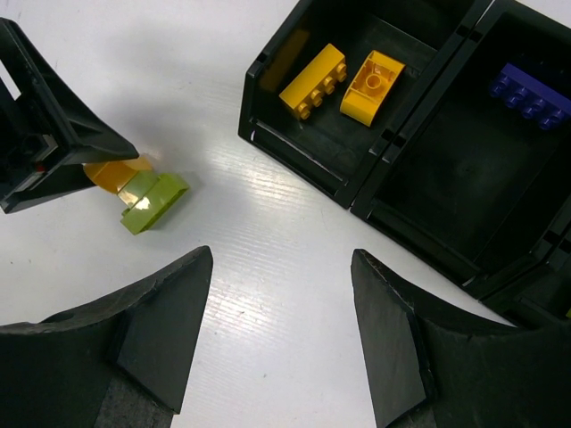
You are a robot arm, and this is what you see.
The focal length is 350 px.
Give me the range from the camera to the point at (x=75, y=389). 60 millimeters
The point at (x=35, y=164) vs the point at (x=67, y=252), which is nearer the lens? the point at (x=35, y=164)
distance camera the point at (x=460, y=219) 298 millimeters
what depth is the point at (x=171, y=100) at 360 millimeters
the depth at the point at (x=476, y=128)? 303 millimeters
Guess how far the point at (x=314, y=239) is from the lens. 320 millimeters
